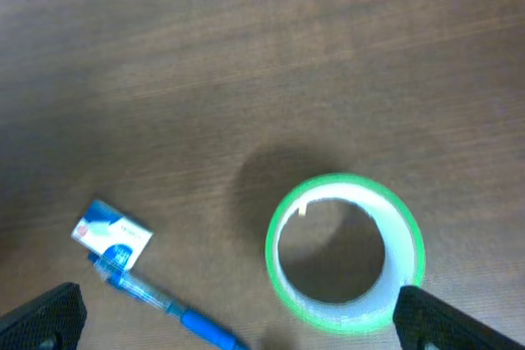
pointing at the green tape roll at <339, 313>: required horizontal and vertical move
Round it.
Right: 0.06 m / down: 0.09 m.

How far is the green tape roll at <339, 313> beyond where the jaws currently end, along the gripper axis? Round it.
Roughly 0.08 m.

